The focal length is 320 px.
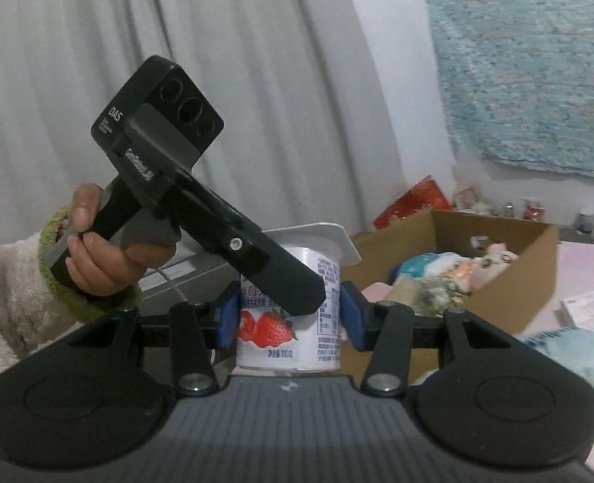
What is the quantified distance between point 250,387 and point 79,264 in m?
0.208

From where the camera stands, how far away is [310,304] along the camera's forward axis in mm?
131

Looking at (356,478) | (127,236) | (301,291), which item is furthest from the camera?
(127,236)

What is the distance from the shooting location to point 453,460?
4.1 centimetres

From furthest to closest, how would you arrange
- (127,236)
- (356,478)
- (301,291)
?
(127,236)
(301,291)
(356,478)

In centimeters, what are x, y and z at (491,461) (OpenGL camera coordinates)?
(3.4, -3.9, -3.9)

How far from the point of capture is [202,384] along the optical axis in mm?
62

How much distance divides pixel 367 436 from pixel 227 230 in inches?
4.22

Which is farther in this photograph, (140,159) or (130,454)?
(140,159)

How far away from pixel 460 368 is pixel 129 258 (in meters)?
0.215

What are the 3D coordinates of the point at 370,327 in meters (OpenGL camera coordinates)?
(0.024, -0.029, -0.102)

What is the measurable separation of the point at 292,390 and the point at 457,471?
3.7cm

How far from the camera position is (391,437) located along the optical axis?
4.9 centimetres

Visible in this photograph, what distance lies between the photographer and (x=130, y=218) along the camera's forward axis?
8.13 inches

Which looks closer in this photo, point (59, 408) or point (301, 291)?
point (59, 408)

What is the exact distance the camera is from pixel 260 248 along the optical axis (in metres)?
0.136

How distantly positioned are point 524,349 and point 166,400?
8.8 centimetres

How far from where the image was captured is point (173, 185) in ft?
0.472

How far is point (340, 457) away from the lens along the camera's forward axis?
45 millimetres

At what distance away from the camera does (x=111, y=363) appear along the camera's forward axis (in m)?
0.062

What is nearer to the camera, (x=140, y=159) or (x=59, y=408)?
(x=59, y=408)

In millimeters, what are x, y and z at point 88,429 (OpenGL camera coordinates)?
(-38, -35, -43)
